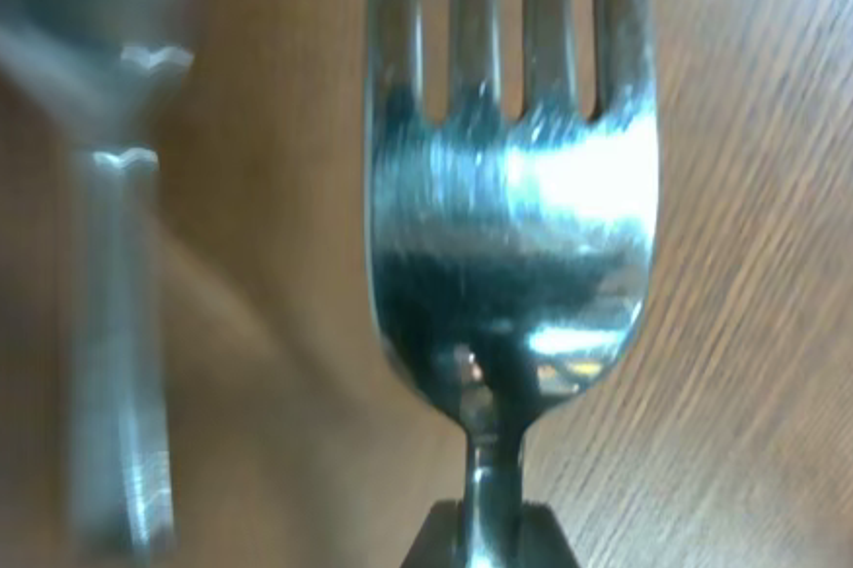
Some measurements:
true distance the polished metal spoon at column 74, row 18 to the utensil handle at column 117, row 423 ... 0.085 metres
the utensil handle at column 117, row 423 grasp width ... 0.018 metres
the polished metal spoon at column 74, row 18 z distance from camera ... 0.101 metres
